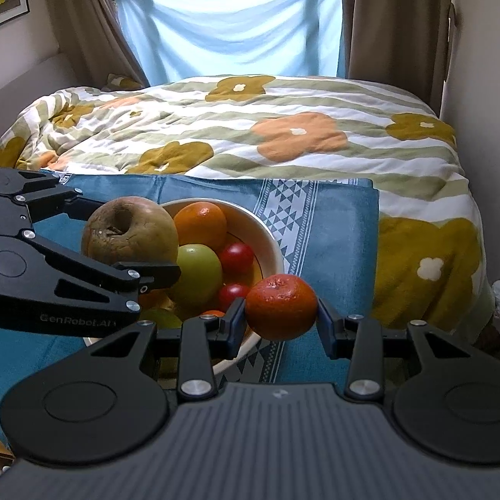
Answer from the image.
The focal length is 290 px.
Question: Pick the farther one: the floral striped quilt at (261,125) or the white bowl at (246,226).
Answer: floral striped quilt

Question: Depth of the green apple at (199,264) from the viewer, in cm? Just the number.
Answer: 23

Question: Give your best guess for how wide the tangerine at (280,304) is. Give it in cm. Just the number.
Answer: 3

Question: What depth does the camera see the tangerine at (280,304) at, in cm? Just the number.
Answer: 13

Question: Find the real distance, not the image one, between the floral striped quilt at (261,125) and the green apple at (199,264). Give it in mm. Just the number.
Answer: 723

